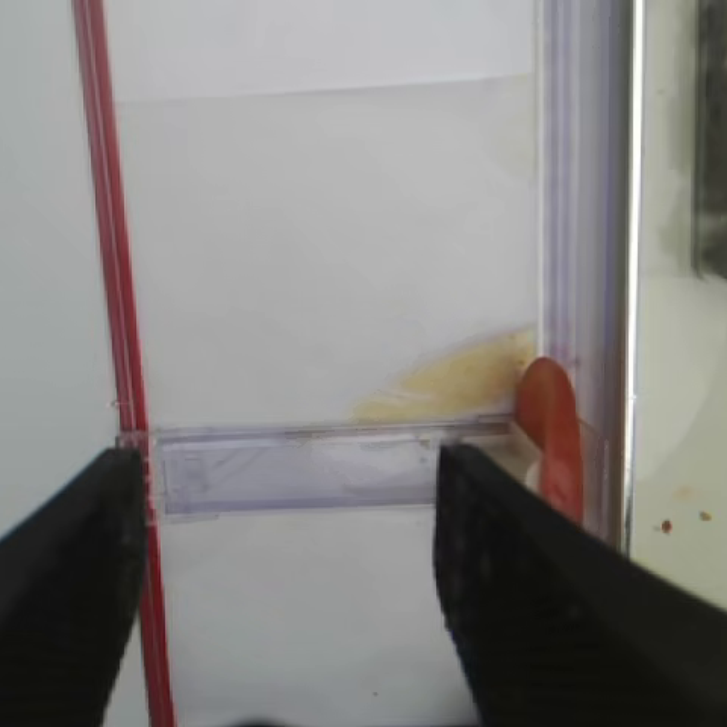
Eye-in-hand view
alignment offset from the gripper axis to the red strip located at <91, 23>:
Left 68 millimetres / up 74 millimetres
forward distance from fingertips along the gripper's axis to the red strip located at <91, 23>:
185 millimetres
